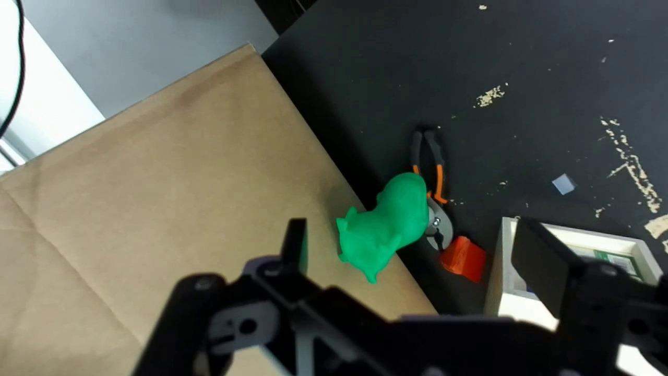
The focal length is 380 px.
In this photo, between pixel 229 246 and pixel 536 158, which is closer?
pixel 229 246

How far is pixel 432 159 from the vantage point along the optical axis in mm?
462

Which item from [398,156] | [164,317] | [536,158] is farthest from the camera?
[398,156]

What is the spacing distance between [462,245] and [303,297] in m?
0.424

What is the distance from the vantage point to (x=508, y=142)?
1.391 ft

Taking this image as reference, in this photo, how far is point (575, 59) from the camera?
1.212ft

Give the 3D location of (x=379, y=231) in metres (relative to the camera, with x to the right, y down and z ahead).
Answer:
(0.046, 0.047, 0.422)

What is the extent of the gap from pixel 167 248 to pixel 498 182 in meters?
0.361

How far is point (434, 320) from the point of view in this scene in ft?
0.318

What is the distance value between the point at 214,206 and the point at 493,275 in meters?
0.330

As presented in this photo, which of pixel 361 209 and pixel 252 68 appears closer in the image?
pixel 252 68

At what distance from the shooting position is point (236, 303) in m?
0.110

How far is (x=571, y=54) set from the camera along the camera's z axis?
369mm

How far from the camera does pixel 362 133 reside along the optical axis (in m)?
0.480

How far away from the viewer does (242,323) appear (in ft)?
0.372

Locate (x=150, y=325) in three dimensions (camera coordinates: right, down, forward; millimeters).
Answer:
(-160, 117, 328)

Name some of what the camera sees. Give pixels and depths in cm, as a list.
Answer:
- small red-orange block (464, 258): 48.2 cm
- brown cardboard sheet (209, 156): 38.9 cm
- green animal-shaped toy (388, 227): 42.6 cm
